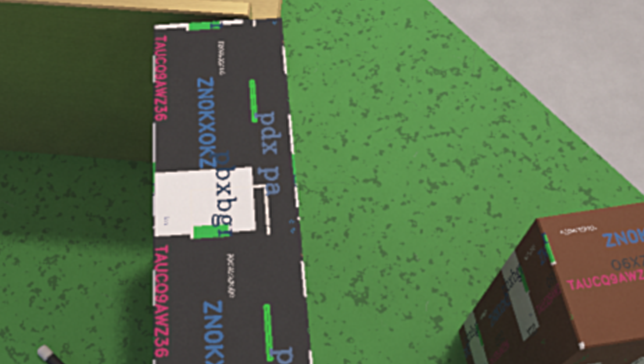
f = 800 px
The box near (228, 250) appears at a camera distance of 28.6 centimetres.
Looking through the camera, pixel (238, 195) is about 29.6 centimetres away.
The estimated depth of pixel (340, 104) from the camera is 56.5 centimetres.
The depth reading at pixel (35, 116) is 47.3 centimetres.
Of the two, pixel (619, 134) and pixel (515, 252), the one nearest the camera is pixel (515, 252).
